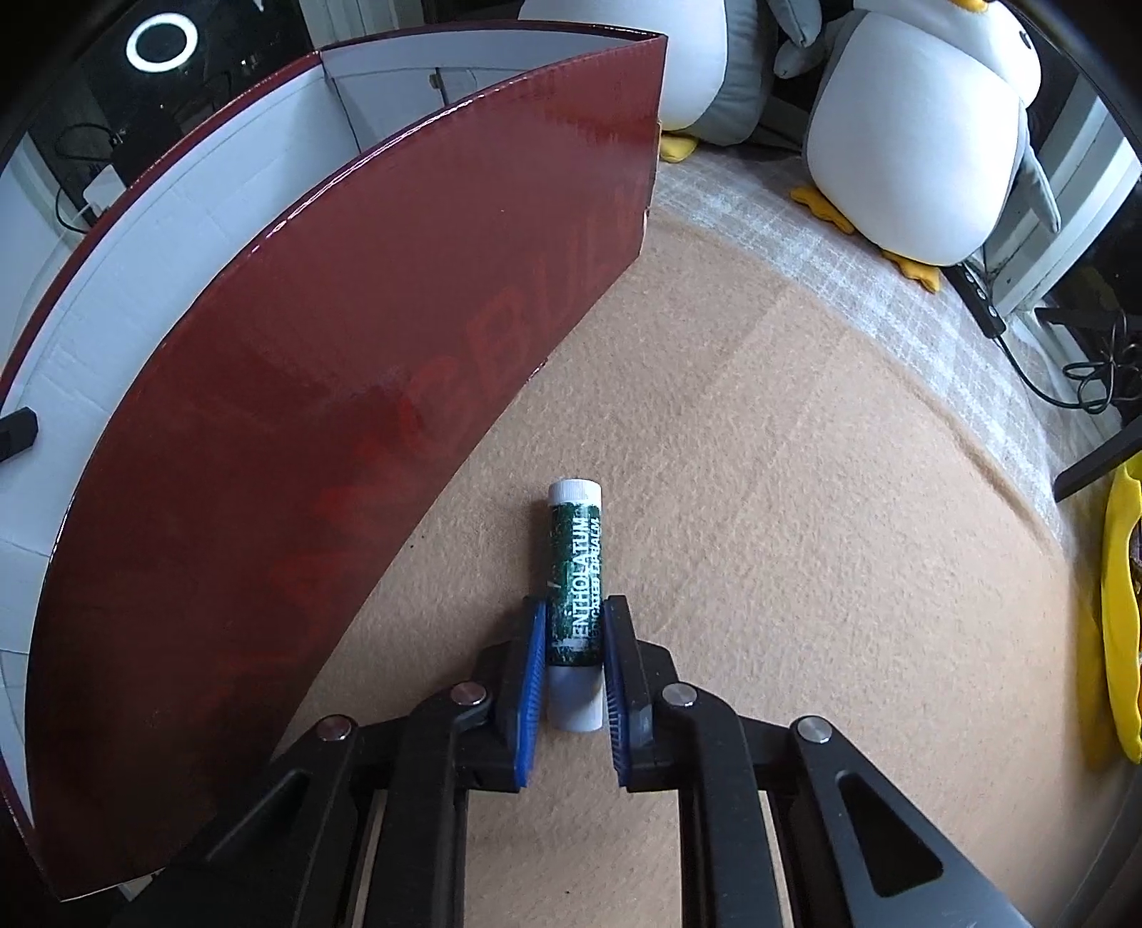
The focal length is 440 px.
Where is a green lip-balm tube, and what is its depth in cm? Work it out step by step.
Pixel: (577, 694)
Endpoints: (549, 605), (600, 605)
Size in the image = 600 - 549 = 51 px
Real size ≈ 1.3 cm
Depth = focal length · real size / size in the image = 440 · 1.3 / 51 = 11.2 cm
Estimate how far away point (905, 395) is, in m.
0.149
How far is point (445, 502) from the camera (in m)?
0.138
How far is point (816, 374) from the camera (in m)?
0.153
